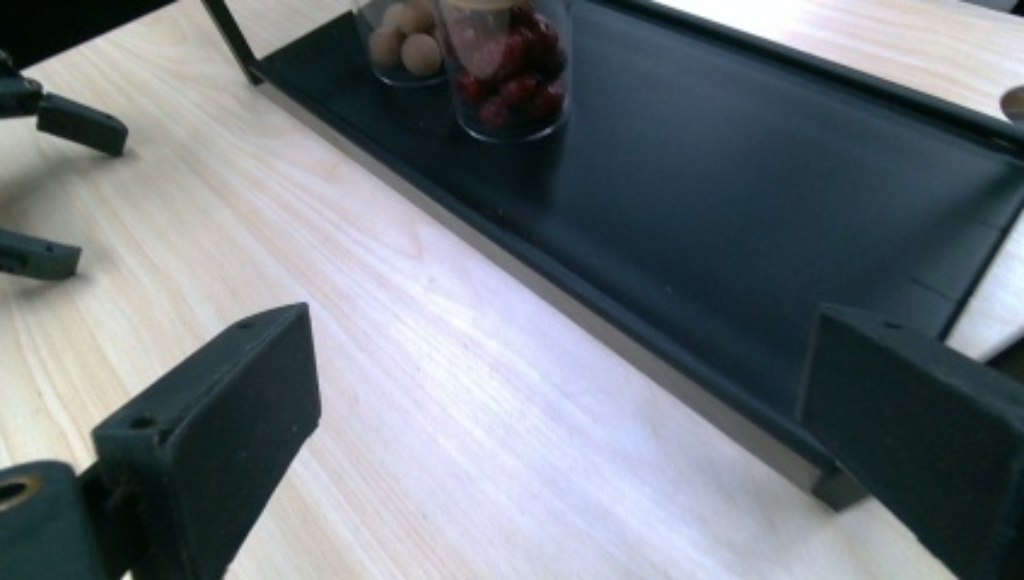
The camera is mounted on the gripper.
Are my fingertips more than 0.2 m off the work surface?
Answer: no
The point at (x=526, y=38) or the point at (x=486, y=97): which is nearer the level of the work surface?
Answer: The point at (x=486, y=97) is lower.
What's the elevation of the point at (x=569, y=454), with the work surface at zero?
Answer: Its height is 0.000 m.
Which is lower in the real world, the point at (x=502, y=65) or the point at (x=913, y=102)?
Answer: The point at (x=913, y=102) is lower.
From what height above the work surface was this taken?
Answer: It's 0.190 m up.
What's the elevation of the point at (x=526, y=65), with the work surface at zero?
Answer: It's 0.050 m up.
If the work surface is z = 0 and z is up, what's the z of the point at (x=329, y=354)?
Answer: Its height is 0.000 m.
